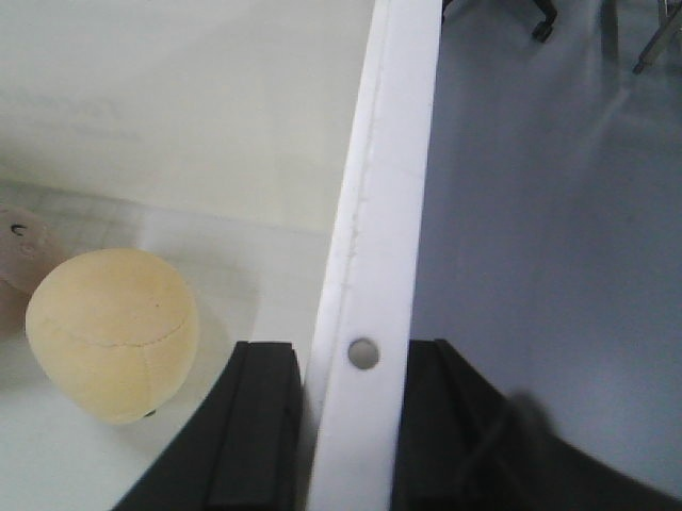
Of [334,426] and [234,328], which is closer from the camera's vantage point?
[334,426]

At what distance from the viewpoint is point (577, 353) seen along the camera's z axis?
1240 mm

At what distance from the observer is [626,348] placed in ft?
4.12

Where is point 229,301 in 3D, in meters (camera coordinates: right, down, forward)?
(-0.071, 0.041, 0.339)

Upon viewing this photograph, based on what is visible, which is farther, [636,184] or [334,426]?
[636,184]

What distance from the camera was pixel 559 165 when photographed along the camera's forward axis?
1511 millimetres

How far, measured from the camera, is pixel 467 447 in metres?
0.08

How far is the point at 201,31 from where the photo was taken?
233mm

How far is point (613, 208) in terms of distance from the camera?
4.762 feet

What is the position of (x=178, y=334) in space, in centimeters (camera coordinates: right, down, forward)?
(-8.2, 4.9, 26.8)

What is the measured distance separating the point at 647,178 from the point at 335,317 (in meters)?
1.67

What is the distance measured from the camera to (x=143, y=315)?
0.26 metres

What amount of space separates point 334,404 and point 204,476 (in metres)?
0.02

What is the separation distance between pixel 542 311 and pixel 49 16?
4.078 feet

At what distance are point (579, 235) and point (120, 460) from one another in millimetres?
1331

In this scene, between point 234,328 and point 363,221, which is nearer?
point 363,221

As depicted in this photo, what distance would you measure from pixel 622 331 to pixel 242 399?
1.39 meters

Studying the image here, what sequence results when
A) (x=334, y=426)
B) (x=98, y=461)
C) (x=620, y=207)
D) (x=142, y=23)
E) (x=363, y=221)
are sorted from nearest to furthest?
(x=334, y=426), (x=363, y=221), (x=142, y=23), (x=98, y=461), (x=620, y=207)

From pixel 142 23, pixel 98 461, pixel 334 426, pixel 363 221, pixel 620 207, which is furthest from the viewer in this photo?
pixel 620 207

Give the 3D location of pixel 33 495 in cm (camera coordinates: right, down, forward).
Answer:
(-16.7, 14.0, 28.8)

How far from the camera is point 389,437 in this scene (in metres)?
0.08

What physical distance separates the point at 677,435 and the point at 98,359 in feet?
4.30

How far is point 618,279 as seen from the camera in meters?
1.34
